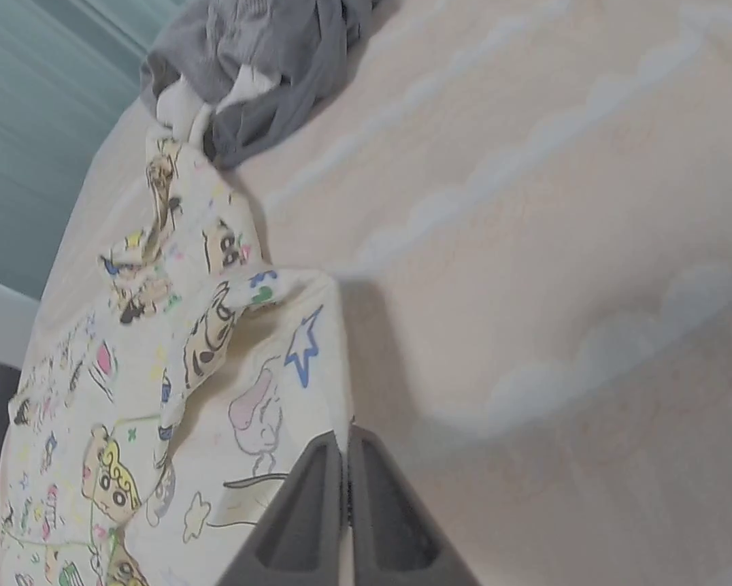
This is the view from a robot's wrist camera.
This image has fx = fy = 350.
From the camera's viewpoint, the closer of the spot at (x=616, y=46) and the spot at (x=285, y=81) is the spot at (x=616, y=46).
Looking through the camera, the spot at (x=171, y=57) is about two hundred fifteen millimetres away.
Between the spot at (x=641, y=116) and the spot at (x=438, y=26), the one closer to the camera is the spot at (x=641, y=116).
